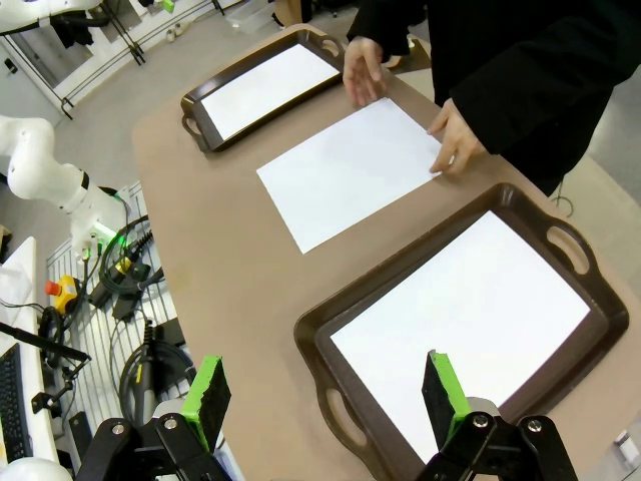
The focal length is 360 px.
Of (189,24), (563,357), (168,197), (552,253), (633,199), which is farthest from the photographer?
(189,24)

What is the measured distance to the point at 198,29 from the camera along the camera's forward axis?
304.7 centimetres

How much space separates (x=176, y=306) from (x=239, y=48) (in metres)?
2.643

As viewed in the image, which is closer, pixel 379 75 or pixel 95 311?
pixel 379 75

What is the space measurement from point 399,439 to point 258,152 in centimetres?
56.0

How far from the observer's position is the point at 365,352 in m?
0.456

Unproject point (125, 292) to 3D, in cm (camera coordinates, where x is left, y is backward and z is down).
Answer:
(46.3, -76.7, 10.5)

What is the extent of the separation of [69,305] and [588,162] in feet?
7.051

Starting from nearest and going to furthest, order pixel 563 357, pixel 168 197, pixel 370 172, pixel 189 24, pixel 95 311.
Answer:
pixel 563 357 → pixel 370 172 → pixel 168 197 → pixel 95 311 → pixel 189 24

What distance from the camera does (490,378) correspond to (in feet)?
1.294

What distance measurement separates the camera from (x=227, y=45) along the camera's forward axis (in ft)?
8.697

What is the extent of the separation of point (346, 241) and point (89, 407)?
74.4cm

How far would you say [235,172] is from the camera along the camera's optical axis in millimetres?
682

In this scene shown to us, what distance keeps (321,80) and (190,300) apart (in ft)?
1.759

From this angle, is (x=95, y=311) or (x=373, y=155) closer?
(x=373, y=155)

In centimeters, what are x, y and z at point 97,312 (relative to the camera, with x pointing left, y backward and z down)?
(57.9, -80.2, 16.7)

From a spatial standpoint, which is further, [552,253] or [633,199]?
[633,199]

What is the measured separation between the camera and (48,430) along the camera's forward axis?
61.3cm

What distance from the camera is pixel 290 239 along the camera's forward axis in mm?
575

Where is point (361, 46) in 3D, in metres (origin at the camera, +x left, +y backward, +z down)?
(-0.071, -0.582, -0.361)

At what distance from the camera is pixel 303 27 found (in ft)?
2.954

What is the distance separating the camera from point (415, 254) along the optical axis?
48.7 centimetres

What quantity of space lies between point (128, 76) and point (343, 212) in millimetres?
3561
